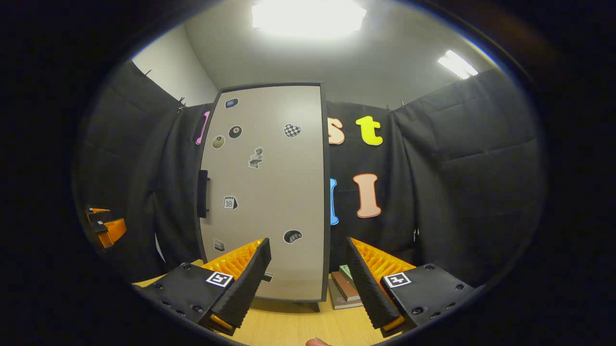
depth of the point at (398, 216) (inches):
31.4
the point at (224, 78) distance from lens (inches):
70.4
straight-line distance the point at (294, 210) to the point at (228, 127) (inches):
13.5
